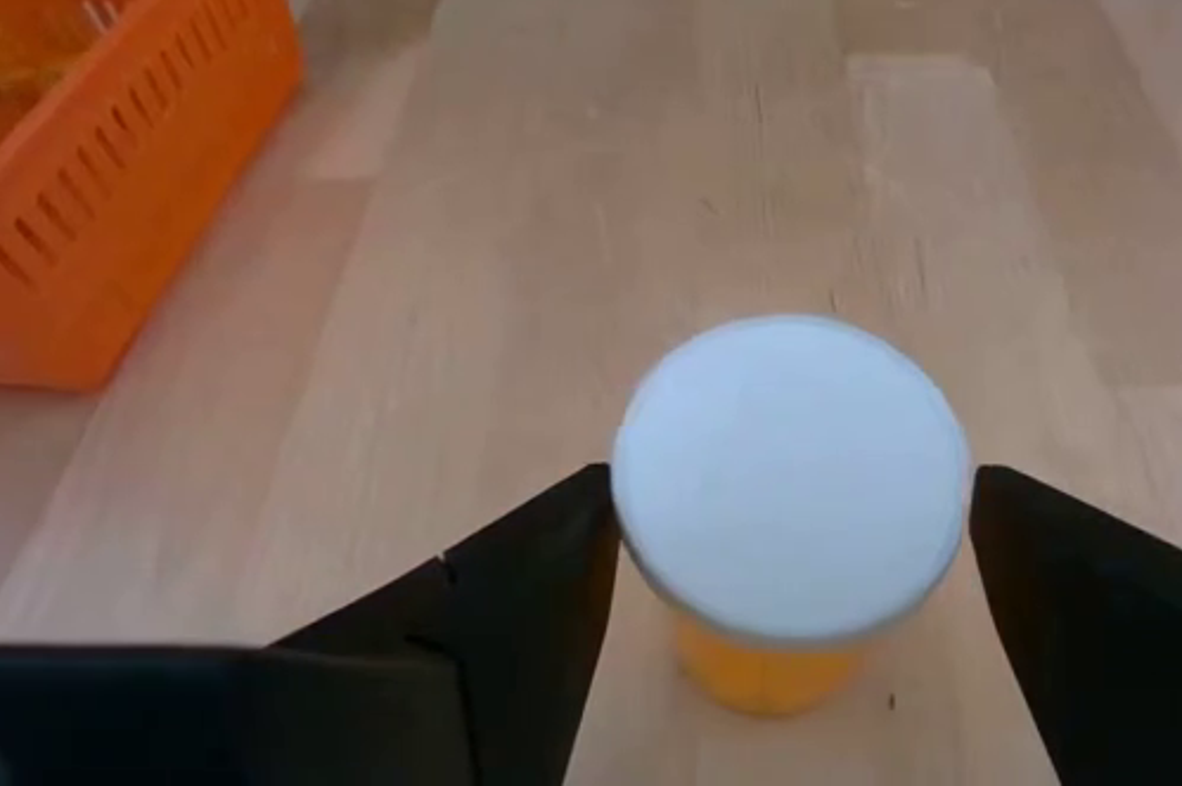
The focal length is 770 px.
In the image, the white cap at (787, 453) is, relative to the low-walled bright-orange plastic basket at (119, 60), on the right.
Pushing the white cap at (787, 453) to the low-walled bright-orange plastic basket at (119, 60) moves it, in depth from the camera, farther
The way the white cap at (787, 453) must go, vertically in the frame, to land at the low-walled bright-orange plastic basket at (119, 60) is up.
